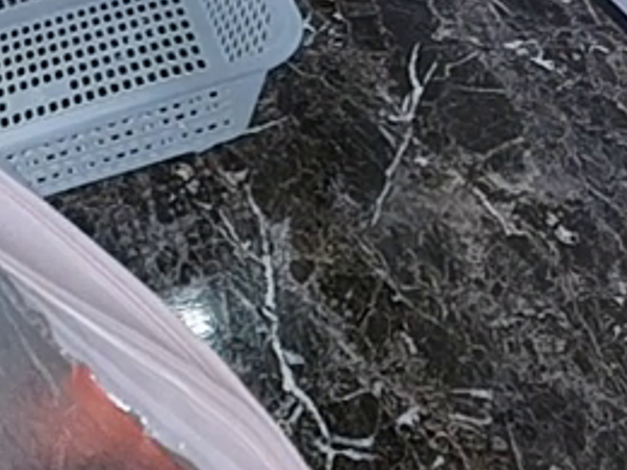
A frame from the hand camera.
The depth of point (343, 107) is 58.3 cm.
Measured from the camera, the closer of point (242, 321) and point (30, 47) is point (242, 321).
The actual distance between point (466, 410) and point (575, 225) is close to 15.3 cm.
